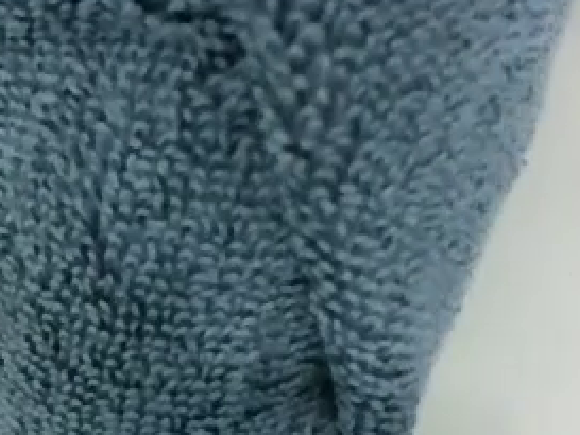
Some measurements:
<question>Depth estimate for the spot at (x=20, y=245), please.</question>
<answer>~7.4 centimetres.</answer>
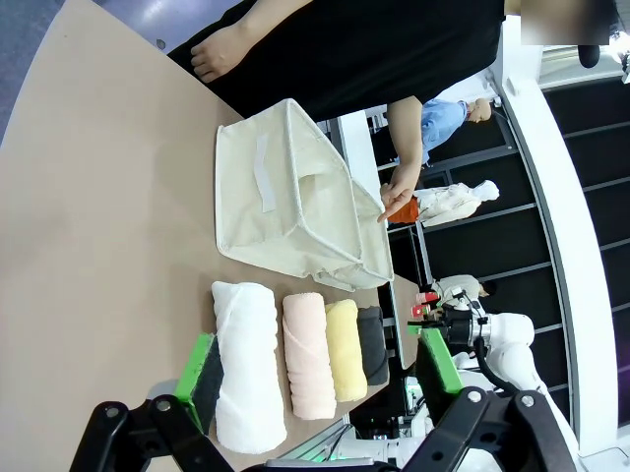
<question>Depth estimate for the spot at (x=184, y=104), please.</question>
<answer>~47.5 centimetres.</answer>
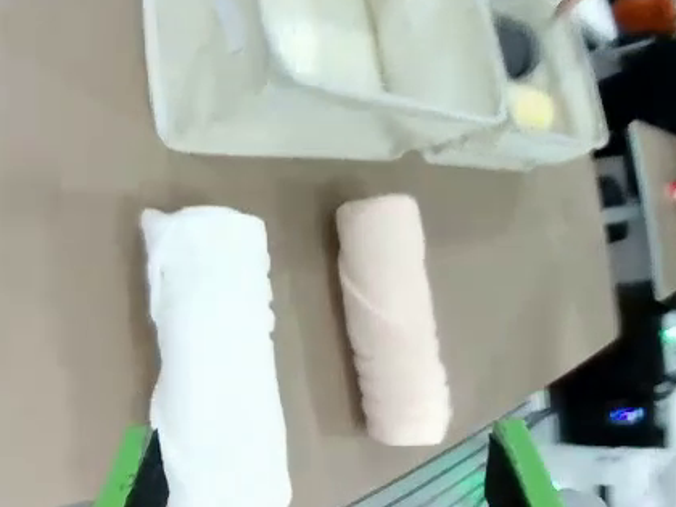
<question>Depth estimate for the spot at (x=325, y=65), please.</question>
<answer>~53.0 centimetres.</answer>
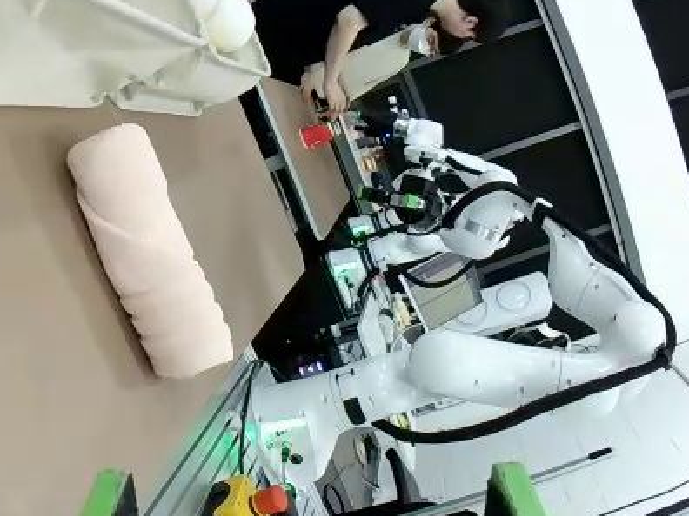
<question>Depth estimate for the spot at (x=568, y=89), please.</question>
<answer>~390.3 centimetres.</answer>
